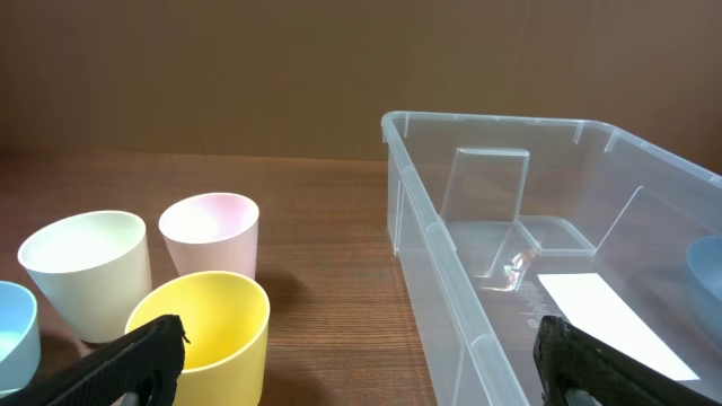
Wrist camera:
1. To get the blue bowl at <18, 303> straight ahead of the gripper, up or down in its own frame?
down
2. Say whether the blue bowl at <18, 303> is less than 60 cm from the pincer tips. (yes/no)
yes
